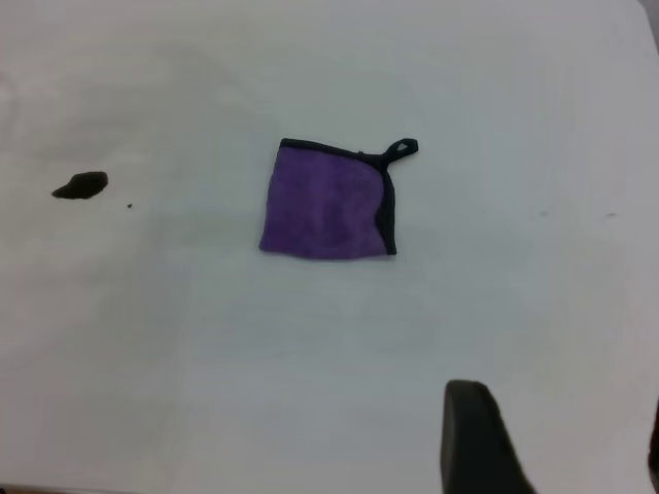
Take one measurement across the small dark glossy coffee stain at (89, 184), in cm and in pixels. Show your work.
True size ≈ 4.4 cm
Edge pixels: (58, 188), (107, 183)
Size in pixels = √((107 - 58)² + (188 - 183)²) = 49 px
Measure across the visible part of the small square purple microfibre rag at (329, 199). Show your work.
True size ≈ 11.6 cm
Edge pixels: (267, 199), (394, 199)
Size in pixels = 394 - 267 = 127 px
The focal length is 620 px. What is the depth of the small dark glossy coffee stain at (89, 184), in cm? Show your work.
Depth = focal length · true size / size in pixels = 620 · 4.4 / 49 = 55.7 cm
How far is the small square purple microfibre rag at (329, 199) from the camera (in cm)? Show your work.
Depth = focal length · true size / size in pixels = 620 · 11.6 / 127 = 56.6 cm
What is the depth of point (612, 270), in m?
0.53
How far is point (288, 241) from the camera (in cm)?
54.8
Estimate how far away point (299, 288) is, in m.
0.53
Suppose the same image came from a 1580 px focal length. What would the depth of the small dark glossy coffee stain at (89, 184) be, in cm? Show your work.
Depth = focal length · true size / size in pixels = 1580 · 4.4 / 49 = 141.9 cm
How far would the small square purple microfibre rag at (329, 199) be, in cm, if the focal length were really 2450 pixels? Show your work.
Depth = focal length · true size / size in pixels = 2450 · 11.6 / 127 = 223.8 cm
